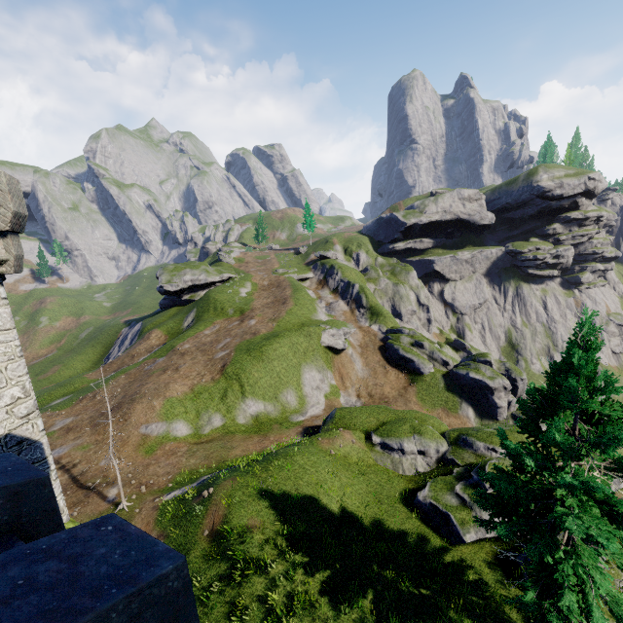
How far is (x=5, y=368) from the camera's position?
1045cm

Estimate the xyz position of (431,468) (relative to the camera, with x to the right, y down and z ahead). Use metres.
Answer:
(8.29, 10.84, 21.48)

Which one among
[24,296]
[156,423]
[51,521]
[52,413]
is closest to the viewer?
[51,521]

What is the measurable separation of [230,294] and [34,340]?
51421 millimetres

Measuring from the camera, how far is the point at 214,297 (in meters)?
48.0

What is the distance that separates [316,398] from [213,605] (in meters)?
20.9

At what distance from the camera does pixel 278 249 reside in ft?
257

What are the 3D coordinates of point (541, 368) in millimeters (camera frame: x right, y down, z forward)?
(44182, 10929, 59781)

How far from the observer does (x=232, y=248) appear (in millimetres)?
73938

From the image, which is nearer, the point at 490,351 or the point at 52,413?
the point at 52,413

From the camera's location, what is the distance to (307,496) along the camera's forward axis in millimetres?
16906

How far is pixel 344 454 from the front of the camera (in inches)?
854

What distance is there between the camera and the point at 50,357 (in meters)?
62.7

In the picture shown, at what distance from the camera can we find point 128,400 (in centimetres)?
2869

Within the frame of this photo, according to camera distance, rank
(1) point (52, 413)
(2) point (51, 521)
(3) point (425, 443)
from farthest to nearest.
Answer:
(1) point (52, 413) → (3) point (425, 443) → (2) point (51, 521)

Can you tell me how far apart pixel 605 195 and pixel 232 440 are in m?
106

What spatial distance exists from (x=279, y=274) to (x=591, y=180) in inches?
2544

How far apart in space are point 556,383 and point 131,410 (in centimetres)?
3017

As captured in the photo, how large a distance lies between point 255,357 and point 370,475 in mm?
16653

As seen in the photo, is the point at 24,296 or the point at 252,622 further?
the point at 24,296

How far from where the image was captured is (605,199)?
7912 centimetres

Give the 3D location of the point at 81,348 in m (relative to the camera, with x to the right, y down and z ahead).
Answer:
(-46.56, 7.38, 63.00)

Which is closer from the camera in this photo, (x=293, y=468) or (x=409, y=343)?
(x=293, y=468)
